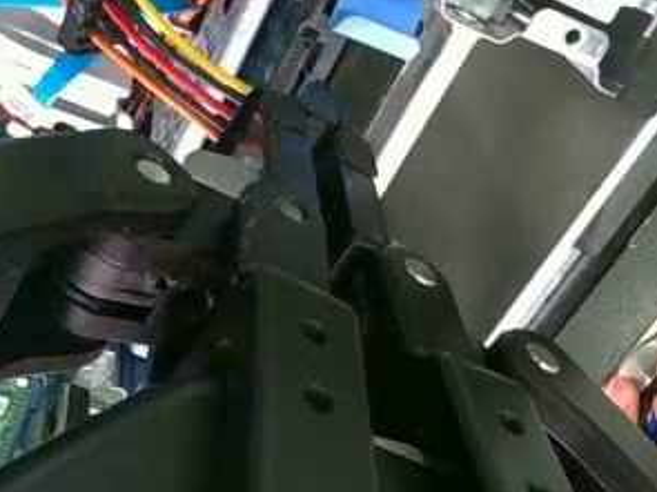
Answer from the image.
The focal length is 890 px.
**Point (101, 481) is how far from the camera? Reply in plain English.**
The estimated depth of point (101, 481) from the camera is 7.1 cm.

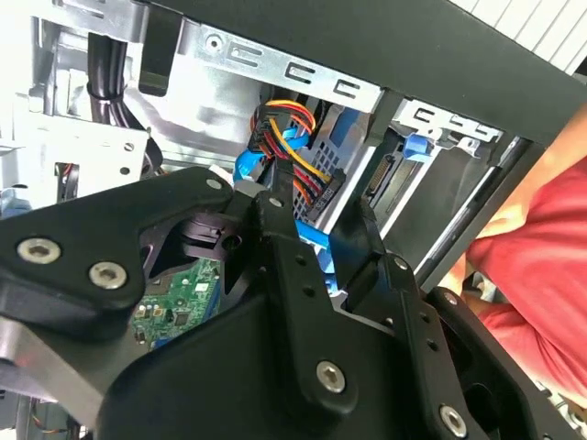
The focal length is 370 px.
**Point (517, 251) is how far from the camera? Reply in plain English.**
The estimated depth of point (517, 251) from the camera is 71.1 cm.

